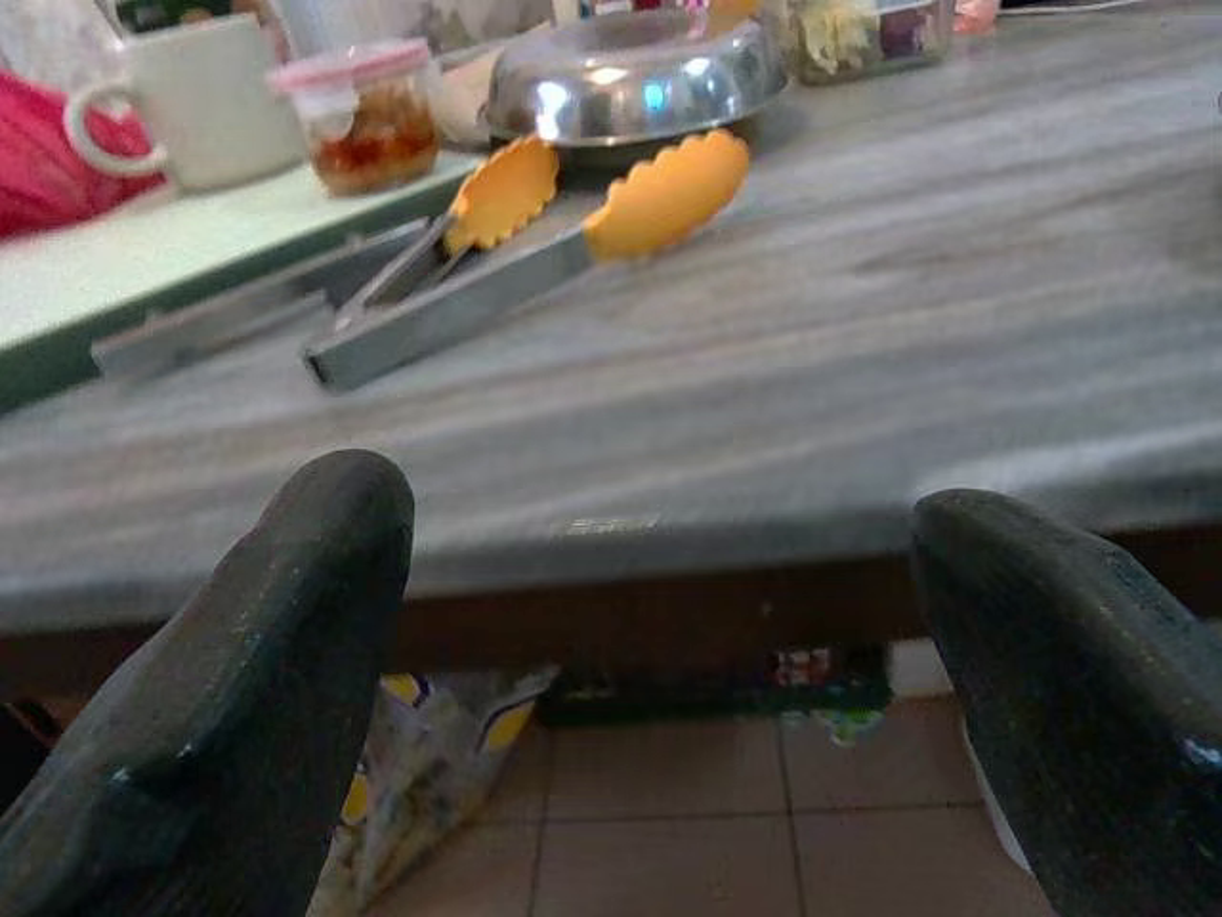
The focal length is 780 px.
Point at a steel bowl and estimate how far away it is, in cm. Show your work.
Location: (621, 77)
Edge pixels: (489, 96), (782, 59)
Size in the image = sqrt((782 - 489)**2 + (96 - 59)**2) = 295 px
True size ~ 15.6 cm
Distance = focal length * true size / size in the image = 780 * 15.6 / 295 = 41.2 cm
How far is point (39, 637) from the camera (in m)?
0.21
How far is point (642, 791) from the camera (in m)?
0.89
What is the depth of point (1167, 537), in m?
0.17
